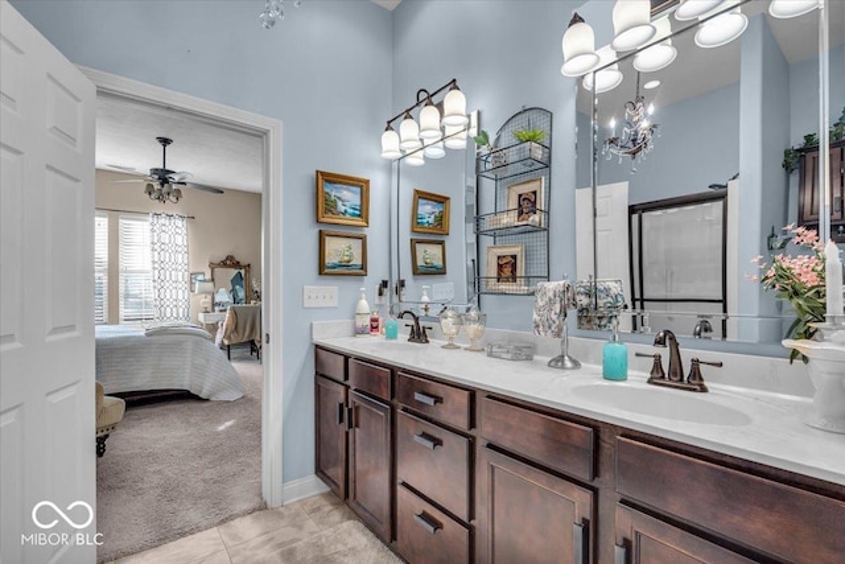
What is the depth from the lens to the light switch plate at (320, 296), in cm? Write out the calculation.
Edge pixels: (302, 296), (338, 296)
Real size across the line of sight ≈ 21.3 cm
Size in the image = 338 - 302 = 36 px
Focal length ≈ 400 px
Distance from the camera = focal length * real size / size in the image = 400 * 21.3 / 36 = 236.7 cm
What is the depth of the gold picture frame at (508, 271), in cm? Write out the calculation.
Edge pixels: (505, 244), (505, 292)
Real size across the line of sight ≈ 23.8 cm
Size in the image = 292 - 244 = 48 px
Distance from the camera = focal length * real size / size in the image = 400 * 23.8 / 48 = 198.3 cm
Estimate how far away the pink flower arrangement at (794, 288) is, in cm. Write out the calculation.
Edge pixels: (789, 225), (796, 339)
Real size across the line of sight ≈ 29.7 cm
Size in the image = sqrt((796 - 789)^2 + (339 - 225)^2) = 114 px
Distance from the camera = focal length * real size / size in the image = 400 * 29.7 / 114 = 104.2 cm
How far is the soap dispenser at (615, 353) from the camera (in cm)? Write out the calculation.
Edge pixels: (615, 317), (615, 381)
Real size across the line of sight ≈ 21.3 cm
Size in the image = 381 - 317 = 64 px
Distance from the camera = focal length * real size / size in the image = 400 * 21.3 / 64 = 133.1 cm
